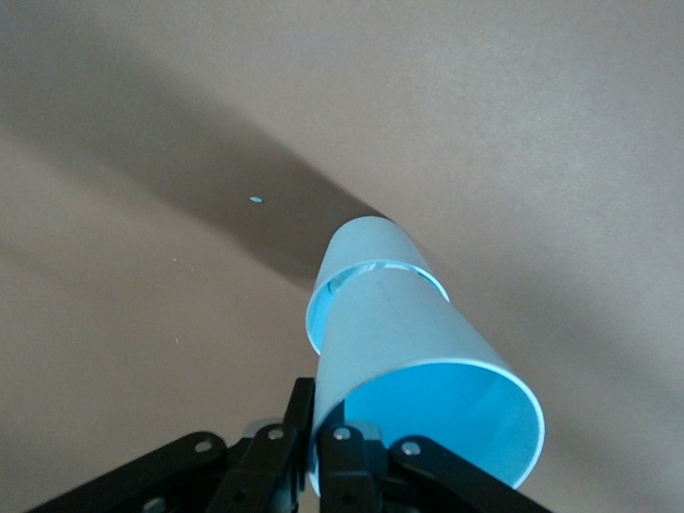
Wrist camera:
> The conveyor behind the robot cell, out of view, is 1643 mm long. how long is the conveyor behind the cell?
1643 mm
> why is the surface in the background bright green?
It isn't, it's a plain greyish-beige.
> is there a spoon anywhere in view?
No, no spoon visible.
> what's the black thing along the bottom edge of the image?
It's the robot gripper, with visible screws on its fingers.
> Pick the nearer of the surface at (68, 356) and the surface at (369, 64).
surface at (369, 64)
